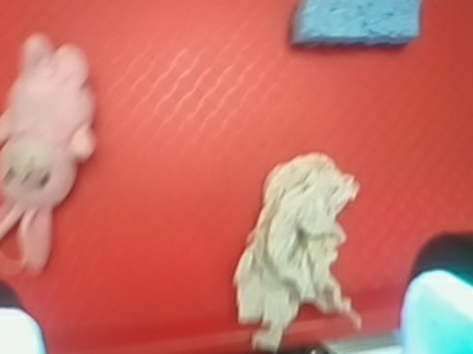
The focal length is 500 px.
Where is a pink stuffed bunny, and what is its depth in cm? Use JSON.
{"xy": [44, 135], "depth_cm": 24.2}
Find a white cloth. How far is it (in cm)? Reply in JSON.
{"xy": [294, 242], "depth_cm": 24.1}
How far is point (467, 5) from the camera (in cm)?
29.0
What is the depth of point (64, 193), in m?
0.250
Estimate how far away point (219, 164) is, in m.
0.268
